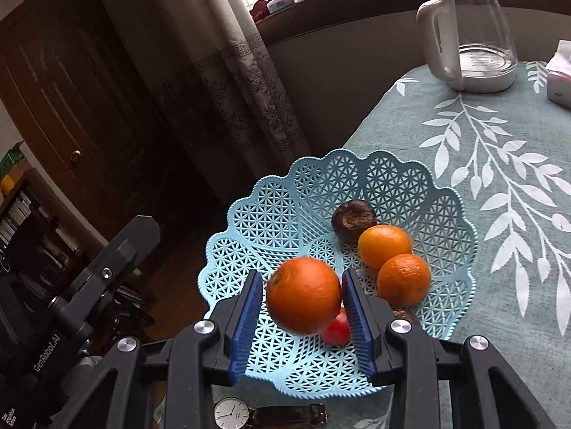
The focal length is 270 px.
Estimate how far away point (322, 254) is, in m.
0.249
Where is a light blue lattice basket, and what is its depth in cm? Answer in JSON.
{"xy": [283, 220], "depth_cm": 27.3}
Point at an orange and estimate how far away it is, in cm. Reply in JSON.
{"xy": [302, 294], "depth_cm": 10.2}
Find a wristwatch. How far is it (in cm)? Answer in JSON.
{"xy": [295, 421], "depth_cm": 13.8}
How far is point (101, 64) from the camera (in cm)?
100.1
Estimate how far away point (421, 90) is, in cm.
38.2
